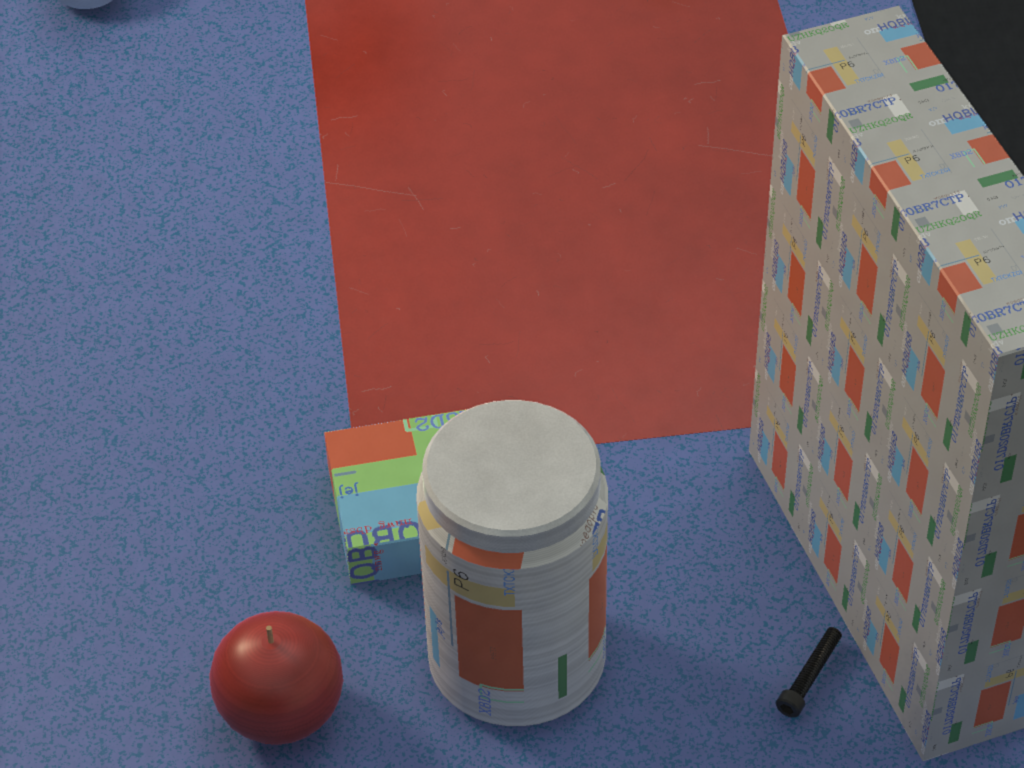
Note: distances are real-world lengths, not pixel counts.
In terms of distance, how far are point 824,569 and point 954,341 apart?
251 millimetres

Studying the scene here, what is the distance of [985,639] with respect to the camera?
1070 mm

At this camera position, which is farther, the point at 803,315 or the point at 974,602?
the point at 803,315

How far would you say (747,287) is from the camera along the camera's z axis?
4.365 feet

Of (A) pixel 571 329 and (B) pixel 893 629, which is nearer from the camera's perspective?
(B) pixel 893 629

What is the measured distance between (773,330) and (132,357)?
351 mm

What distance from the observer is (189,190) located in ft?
4.559

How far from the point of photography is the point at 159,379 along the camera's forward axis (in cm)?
129.4

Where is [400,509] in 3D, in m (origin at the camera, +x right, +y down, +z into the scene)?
(-0.054, 0.060, 1.195)

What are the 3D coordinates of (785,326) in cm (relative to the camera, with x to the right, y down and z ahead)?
(12.6, -2.7, 114.8)

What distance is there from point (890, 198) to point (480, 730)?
32.7 cm

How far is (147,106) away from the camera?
4.716ft

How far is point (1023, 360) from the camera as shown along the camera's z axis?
933 millimetres

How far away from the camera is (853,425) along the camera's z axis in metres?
1.096

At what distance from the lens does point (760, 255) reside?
1.346 metres

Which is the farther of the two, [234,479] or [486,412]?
[234,479]

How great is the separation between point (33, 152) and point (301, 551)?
33.6cm
